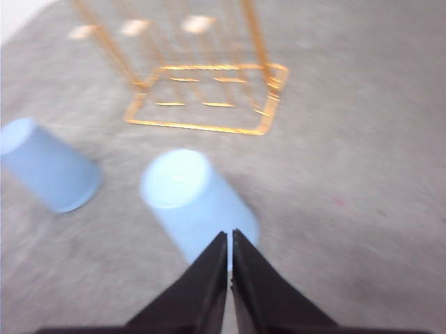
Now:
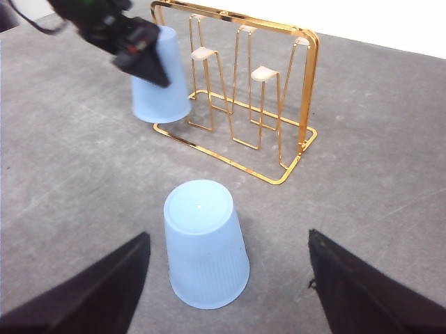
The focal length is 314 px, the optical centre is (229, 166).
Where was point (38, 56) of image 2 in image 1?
[1, 93]
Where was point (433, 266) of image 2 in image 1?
[435, 158]
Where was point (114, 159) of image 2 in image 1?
[101, 164]
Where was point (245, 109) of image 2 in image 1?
[210, 71]
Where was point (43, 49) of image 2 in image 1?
[4, 85]
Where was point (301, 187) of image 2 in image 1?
[285, 127]
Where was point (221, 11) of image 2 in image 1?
out of view
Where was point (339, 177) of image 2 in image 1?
[320, 104]
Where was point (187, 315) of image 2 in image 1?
hidden
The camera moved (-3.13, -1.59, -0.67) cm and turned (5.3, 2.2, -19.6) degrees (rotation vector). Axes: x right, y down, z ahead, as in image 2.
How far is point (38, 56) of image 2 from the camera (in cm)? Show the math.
Same point in image 1: (1, 93)
Lens distortion: small
With the camera's turn undone = (1, 93) rotated by (-5.3, -2.2, 19.6) degrees = (22, 47)
Disparity in x = 22 - 38 = -16 px
Pixels from centre = 22 - 229 = -207 px
Depth = (focal length × move right - pixels from centre × move ahead) / disparity = (314 × (-3.13) - (-207) × (-0.67)) / (-16) = (-982.82 - 138.69) / (-16) = -1121.51 / (-16) = 70.1 cm
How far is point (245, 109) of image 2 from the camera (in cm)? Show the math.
Same point in image 1: (210, 71)
Lens distortion: small
With the camera's turn undone = (210, 71) rotated by (-5.3, -2.2, 19.6) degrees = (226, 98)
Disparity in x = 226 - 245 = -19 px
Pixels from centre = 226 - 229 = -3 px
Depth = (focal length × move right - pixels from centre × move ahead) / disparity = (314 × (-3.13) - (-3) × (-0.67)) / (-19) = (-982.82 - 2.01) / (-19) = -984.83 / (-19) = 51.8 cm
